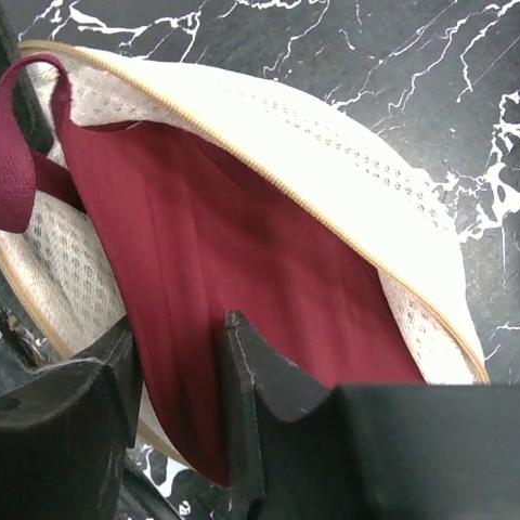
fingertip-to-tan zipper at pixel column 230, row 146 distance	56 mm
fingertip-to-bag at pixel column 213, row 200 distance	44 mm
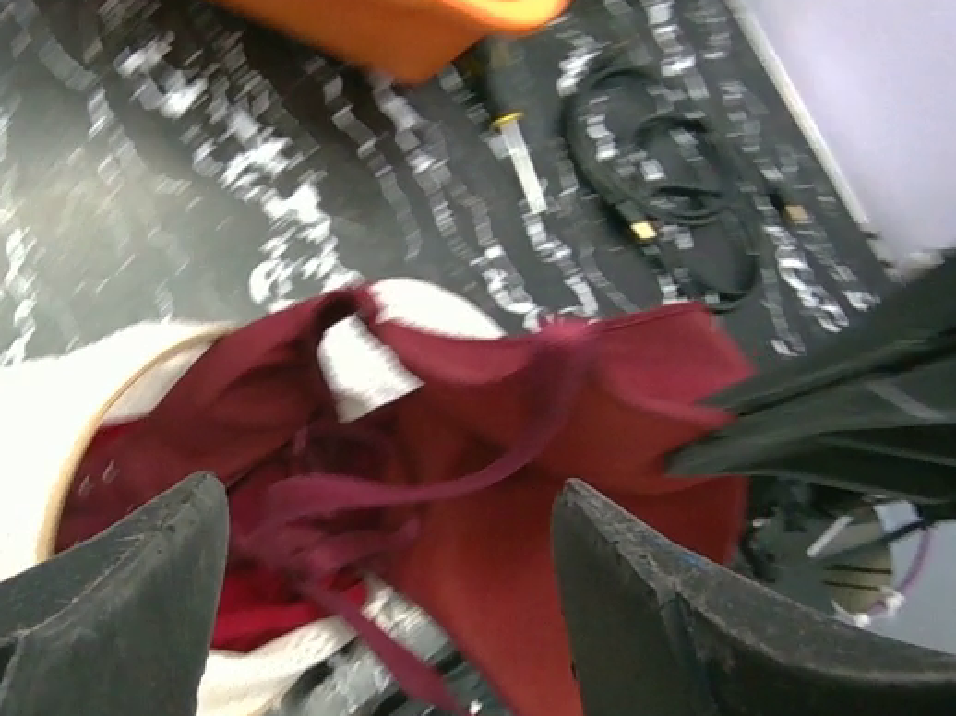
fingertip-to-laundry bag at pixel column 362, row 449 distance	146 mm
